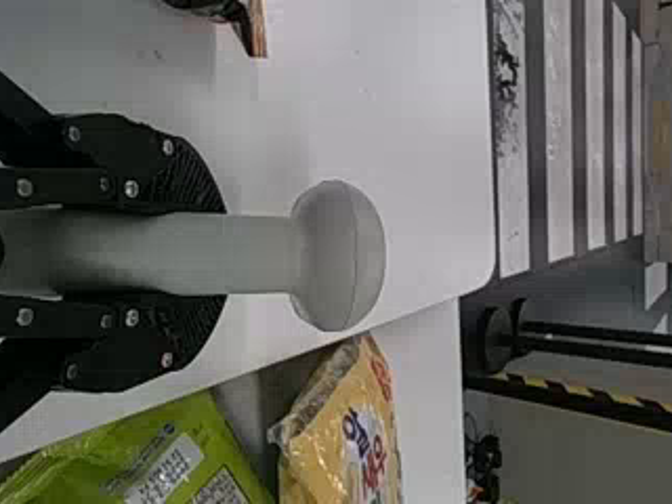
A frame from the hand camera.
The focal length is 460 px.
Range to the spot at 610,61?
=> 395.0 cm.
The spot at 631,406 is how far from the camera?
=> 113.5 cm or so.
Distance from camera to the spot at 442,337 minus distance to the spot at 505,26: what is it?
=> Roughly -178.4 cm.
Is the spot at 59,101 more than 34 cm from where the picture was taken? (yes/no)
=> No
